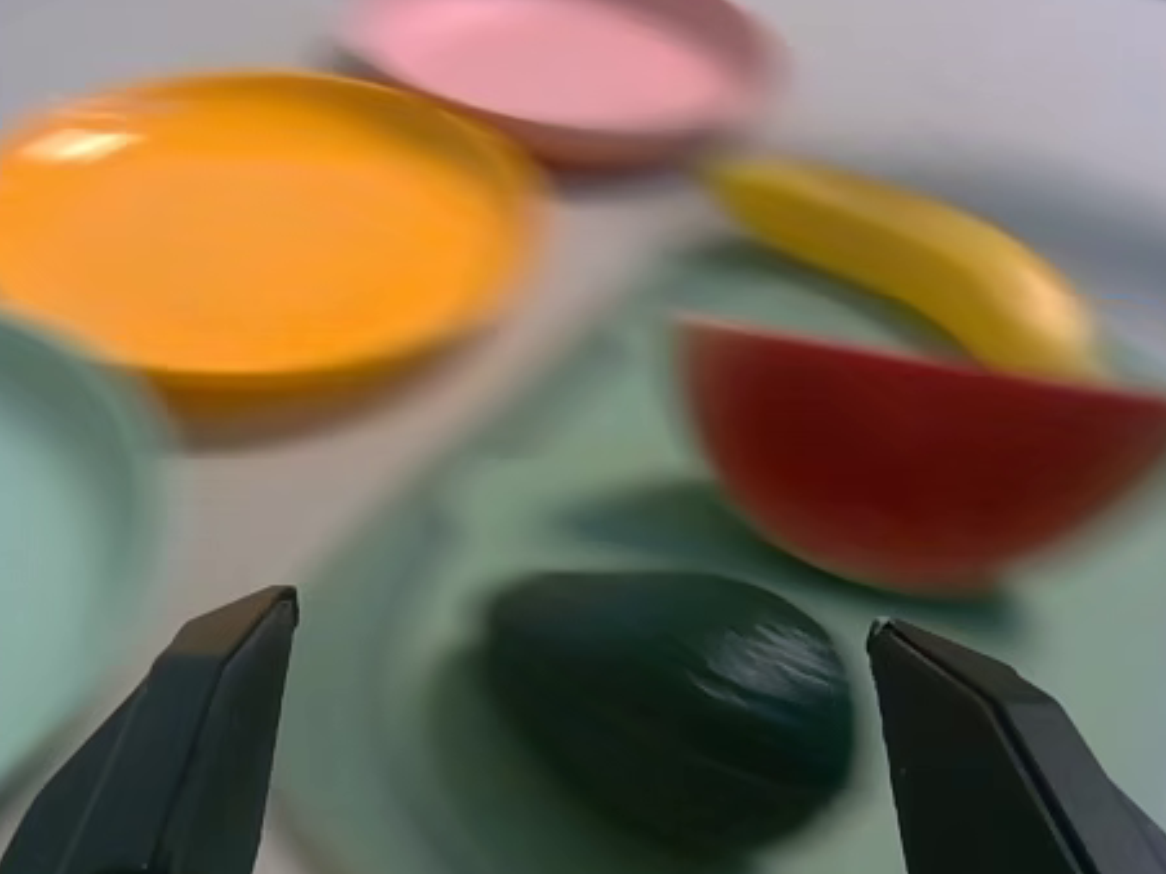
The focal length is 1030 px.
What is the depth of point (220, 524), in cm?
29.6
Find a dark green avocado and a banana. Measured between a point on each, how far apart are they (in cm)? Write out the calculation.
Dark green avocado: at (684, 699), depth ≈ 19.2 cm
Banana: at (868, 233), depth ≈ 36.8 cm
Gap in the image plane ≈ 17.9 cm
Depth gap = 36.8 − 19.2 = 17.6 cm
Total distance = √(gap in the image plane² + depth gap²) = √(17.9² + 17.6²) = 25.1 cm
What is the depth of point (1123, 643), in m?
0.28
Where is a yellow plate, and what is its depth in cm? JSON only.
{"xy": [243, 233], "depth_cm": 38.0}
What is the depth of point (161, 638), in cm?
26.9
